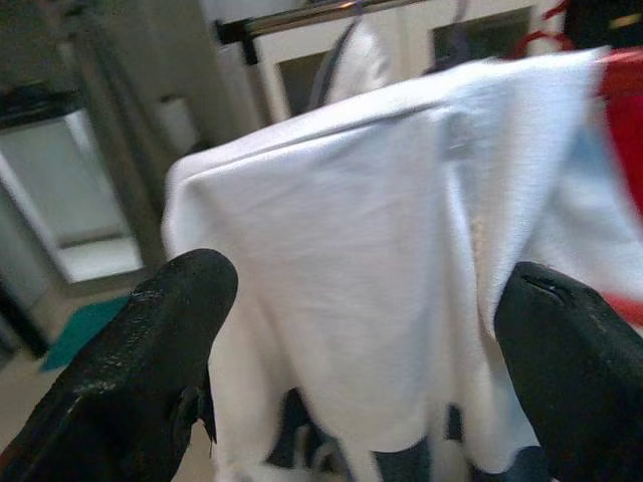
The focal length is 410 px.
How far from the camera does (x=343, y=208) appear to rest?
10.7 centimetres

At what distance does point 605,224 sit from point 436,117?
5.3 centimetres

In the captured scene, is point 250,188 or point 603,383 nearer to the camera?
point 603,383

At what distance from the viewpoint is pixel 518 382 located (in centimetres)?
8.5

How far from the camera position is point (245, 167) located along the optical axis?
0.113 metres

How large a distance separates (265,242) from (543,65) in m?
0.082

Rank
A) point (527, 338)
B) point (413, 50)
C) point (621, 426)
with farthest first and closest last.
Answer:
1. point (413, 50)
2. point (527, 338)
3. point (621, 426)

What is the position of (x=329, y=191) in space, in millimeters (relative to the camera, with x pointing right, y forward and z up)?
(1, 106, 13)

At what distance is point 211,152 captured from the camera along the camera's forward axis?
13.3 cm

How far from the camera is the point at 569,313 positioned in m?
0.073

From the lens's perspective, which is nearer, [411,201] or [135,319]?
[135,319]

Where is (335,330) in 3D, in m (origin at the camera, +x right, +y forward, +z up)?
(0.003, 0.124, -0.027)

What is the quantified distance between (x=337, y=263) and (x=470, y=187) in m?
0.042

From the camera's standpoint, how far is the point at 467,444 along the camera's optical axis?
0.124 meters

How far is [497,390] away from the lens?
10.4cm

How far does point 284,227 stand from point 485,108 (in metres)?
0.060

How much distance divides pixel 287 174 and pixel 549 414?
3.11 inches

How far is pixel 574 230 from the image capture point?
100 mm

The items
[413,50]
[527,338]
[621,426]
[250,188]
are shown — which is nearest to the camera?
[621,426]

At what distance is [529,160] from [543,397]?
0.046 metres

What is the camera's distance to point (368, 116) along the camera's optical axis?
93 millimetres

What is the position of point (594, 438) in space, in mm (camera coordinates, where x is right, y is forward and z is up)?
(43, 65, -31)

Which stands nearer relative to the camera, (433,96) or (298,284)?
(433,96)
